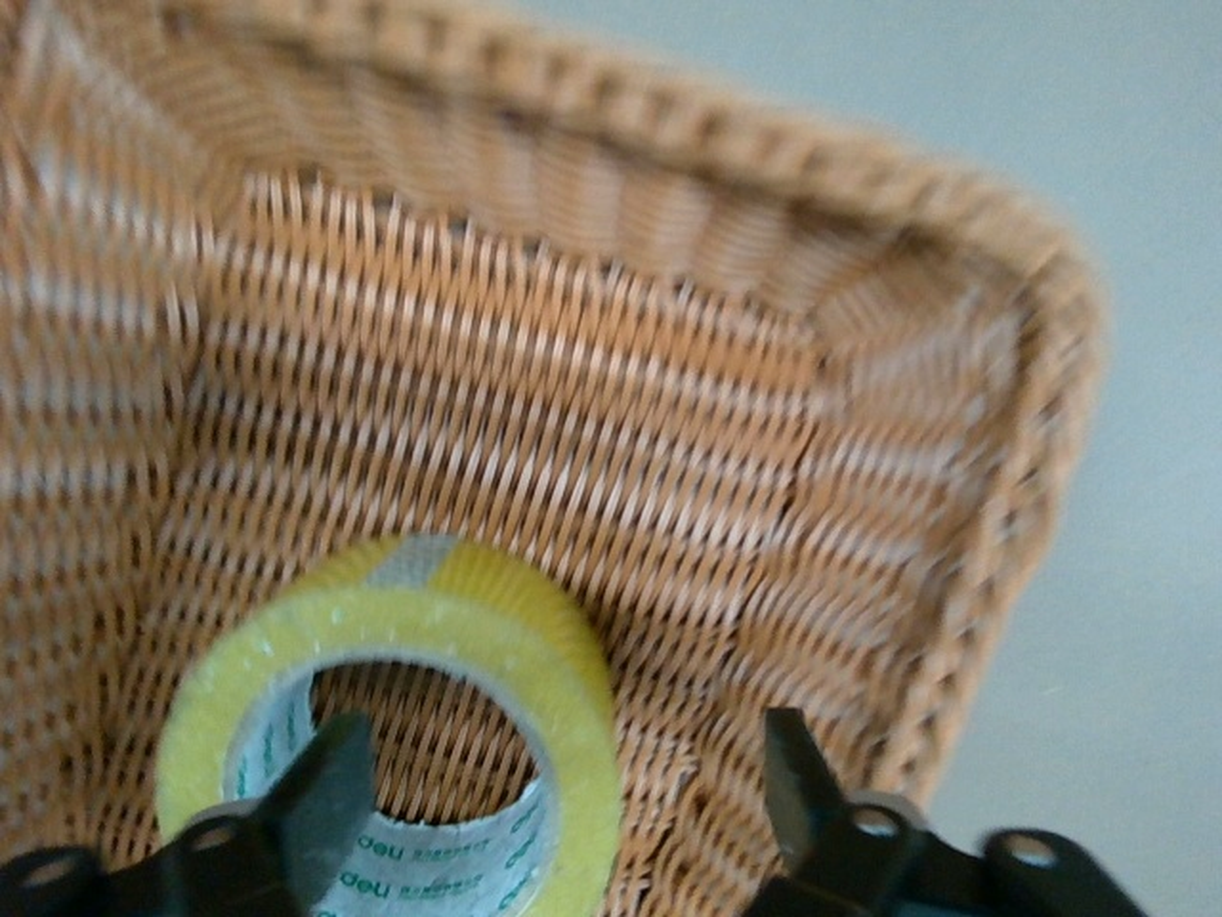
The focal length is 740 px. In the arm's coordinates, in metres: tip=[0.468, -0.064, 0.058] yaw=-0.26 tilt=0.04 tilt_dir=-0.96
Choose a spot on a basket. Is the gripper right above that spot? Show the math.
Basket: at (575, 438)
Where the gripper would land: (567, 722)
Gap right in the image ≈ 0.002 m
Gap up in the image ≈ 0.058 m
Image right, in the arm's axes = (cos(yaw), sin(yaw)) = (cos(-0.26), sin(-0.26)) = (0.966, -0.257)
Image up, in the arm's axes = (-sin(yaw), cos(yaw)) = (0.257, 0.966)
Move = gap right × image right + gap up × image up = 0.002 × (0.966, -0.257) + 0.058 × (0.257, 0.966) = (0.017, 0.056) m
Target = tip + move = (0.468, -0.064) + (0.017, 0.056) = (0.485, -0.008) m
Distance to move = √(0.017² + 0.056²) = 0.059 m
Lined up (within 0.02 m)? 0.059 ≥ 0.02, so no
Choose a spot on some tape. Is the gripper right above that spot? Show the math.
Tape: at (560, 667)
Where the gripper would land: (567, 722)
Gap right in the image ≈ -0.001 m
Gap up in the image ≈ 0.013 m
Image right, in the arm's axes = (cos(yaw), sin(yaw)) = (cos(-0.26), sin(-0.26)) = (0.966, -0.257)
Image up, in the arm's axes = (-sin(yaw), cos(yaw)) = (0.257, 0.966)
Move = gap right × image right + gap up × image up = -0.001 × (0.966, -0.257) + 0.013 × (0.257, 0.966) = (0.002, 0.013) m
Target = tip + move = (0.468, -0.064) + (0.002, 0.013) = (0.470, -0.051) m
Distance to move = √(0.002² + 0.013²) = 0.013 m
Lined up (within 0.02 m)? 0.013 < 0.02, so yes
